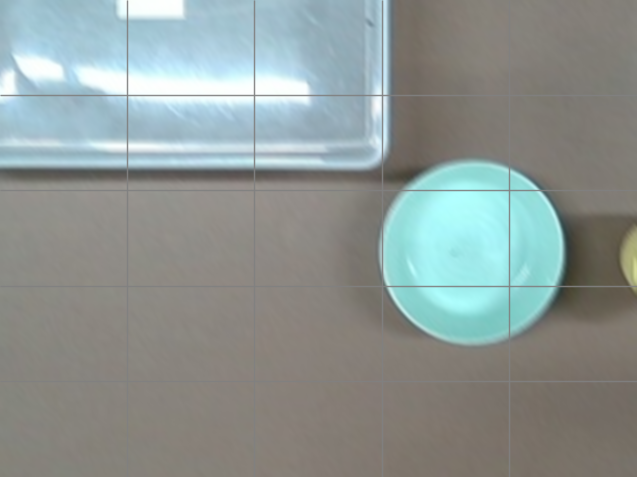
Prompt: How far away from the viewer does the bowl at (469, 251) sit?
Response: Approximately 60.2 centimeters.

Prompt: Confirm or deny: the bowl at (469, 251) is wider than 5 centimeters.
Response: yep

